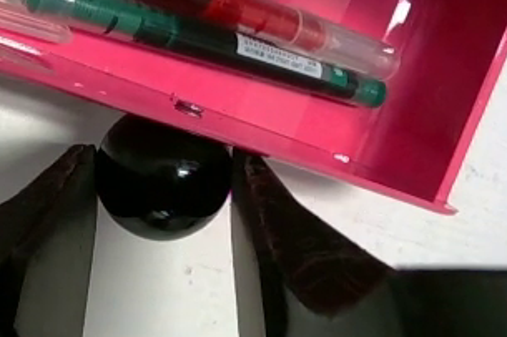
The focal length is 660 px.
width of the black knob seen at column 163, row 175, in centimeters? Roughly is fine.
3 centimeters
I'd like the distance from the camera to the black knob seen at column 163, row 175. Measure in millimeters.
134 millimeters
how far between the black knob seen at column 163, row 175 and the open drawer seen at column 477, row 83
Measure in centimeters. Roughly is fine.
10 centimeters
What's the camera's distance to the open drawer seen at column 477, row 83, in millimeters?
182 millimeters
